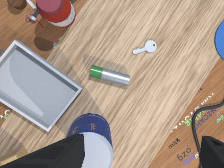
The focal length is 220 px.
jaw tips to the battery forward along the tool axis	0.282 m
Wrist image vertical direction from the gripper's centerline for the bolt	up
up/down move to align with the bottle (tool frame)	up by 0.065 m
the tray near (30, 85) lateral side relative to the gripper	left
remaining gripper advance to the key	0.322 m
